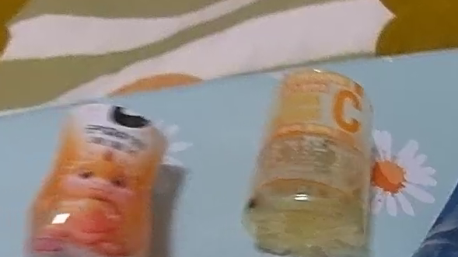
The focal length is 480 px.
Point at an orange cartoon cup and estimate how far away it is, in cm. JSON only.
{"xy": [89, 241], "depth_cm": 20.0}
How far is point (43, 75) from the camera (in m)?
0.567
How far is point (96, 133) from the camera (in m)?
0.230
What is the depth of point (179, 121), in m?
0.300
